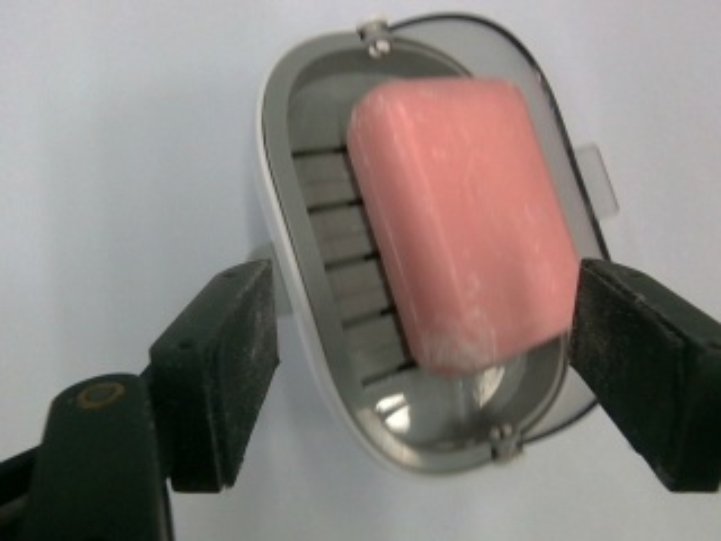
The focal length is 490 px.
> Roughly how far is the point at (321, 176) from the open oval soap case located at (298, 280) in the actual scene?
3.8 centimetres.
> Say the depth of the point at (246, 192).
18.6 centimetres.
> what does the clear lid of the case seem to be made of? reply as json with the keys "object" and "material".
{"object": "clear lid", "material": "plastic"}
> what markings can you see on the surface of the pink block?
it has pale, whitish scuffs and streaks, mostly along its edges and corners.
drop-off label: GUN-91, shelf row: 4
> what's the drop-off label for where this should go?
the drop-off label is GUN-91.
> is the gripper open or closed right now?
it's open
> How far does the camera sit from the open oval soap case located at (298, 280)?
11.4 centimetres.
